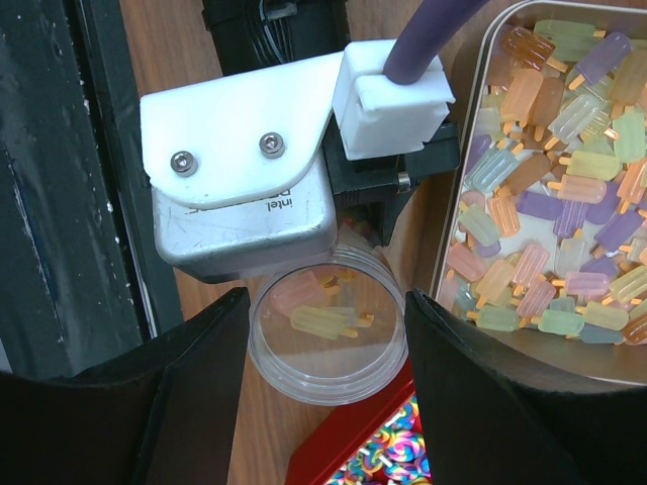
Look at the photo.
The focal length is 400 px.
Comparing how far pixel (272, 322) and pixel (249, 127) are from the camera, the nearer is pixel (249, 127).
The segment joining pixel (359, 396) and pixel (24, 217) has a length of 26.2 cm.
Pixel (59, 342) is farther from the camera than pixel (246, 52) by 15.5 cm.
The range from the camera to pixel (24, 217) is 27.3 cm.
